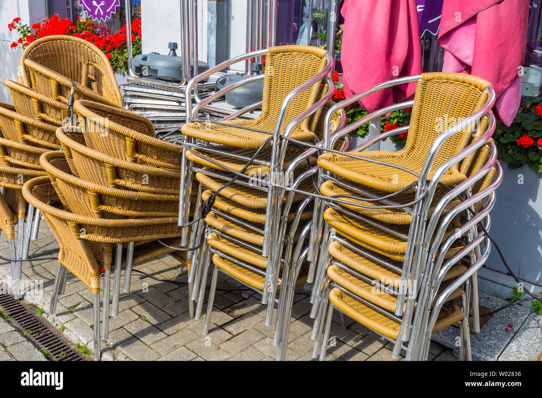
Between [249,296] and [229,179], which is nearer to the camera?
[229,179]

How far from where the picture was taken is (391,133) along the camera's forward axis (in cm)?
284

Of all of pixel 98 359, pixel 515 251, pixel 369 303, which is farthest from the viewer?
pixel 515 251

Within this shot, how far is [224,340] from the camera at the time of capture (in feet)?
10.2

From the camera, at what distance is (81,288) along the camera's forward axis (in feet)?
12.1

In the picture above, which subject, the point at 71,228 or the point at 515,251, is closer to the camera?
the point at 71,228

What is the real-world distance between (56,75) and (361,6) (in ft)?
6.33

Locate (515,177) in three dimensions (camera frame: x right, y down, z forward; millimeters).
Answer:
(1605, -144, 3400)

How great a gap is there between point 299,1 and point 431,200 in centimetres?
326

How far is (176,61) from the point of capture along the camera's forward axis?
4465mm

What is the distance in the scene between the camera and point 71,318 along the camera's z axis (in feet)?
10.8

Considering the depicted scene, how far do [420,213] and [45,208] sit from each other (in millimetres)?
1939

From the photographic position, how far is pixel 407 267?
2.12 m

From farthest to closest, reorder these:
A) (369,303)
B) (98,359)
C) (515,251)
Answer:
1. (515,251)
2. (98,359)
3. (369,303)

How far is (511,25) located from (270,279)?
172cm

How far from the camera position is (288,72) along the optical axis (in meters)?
3.06

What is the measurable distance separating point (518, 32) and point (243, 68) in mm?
3080

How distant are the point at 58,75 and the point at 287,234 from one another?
181 cm

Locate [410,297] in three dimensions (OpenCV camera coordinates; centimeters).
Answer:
(58, 41, 216)

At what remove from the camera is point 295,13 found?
488cm

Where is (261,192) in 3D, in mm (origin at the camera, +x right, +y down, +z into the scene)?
(-52, -34, 2762)

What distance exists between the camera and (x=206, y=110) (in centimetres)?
378

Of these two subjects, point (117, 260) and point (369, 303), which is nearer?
point (369, 303)
